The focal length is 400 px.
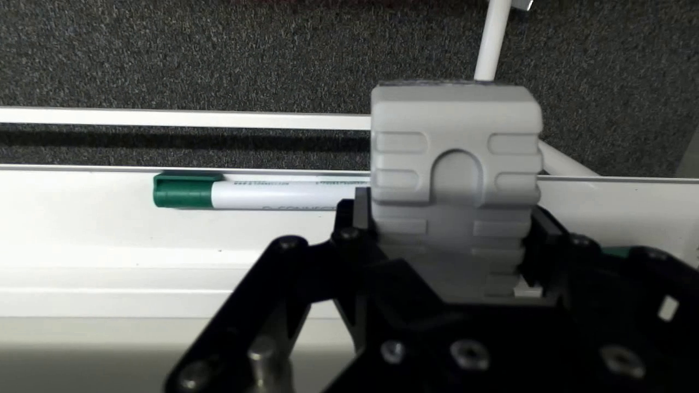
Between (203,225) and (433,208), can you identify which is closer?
(433,208)

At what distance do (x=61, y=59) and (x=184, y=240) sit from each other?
2.931 ft

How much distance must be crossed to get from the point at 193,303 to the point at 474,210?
202 mm

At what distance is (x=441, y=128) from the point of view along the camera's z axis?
0.128 m

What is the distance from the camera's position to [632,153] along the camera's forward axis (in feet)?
3.277

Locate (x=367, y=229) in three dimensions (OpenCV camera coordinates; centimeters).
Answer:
(0.6, 1.0, 13.2)

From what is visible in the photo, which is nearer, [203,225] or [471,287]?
[471,287]

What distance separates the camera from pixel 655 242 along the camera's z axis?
0.290 metres

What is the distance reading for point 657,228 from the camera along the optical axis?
0.940 ft

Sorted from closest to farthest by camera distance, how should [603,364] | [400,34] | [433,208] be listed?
[603,364], [433,208], [400,34]

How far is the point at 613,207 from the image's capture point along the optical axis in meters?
0.279

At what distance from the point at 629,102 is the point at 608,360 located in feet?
3.603

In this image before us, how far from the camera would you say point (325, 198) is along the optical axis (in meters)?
0.245

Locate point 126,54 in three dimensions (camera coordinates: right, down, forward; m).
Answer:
(-0.497, -0.319, 0.891)

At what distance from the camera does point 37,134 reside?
0.945 meters

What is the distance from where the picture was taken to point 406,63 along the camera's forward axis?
2.912ft

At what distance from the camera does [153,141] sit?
0.966 m

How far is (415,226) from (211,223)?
0.161 metres

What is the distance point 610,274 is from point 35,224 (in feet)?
0.994

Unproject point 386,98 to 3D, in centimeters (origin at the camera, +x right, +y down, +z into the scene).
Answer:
(1.2, -3.3, 13.1)

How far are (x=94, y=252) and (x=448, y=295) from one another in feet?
0.757

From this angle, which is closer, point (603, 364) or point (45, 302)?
point (603, 364)

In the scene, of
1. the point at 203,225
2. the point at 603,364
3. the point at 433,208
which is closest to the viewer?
the point at 603,364
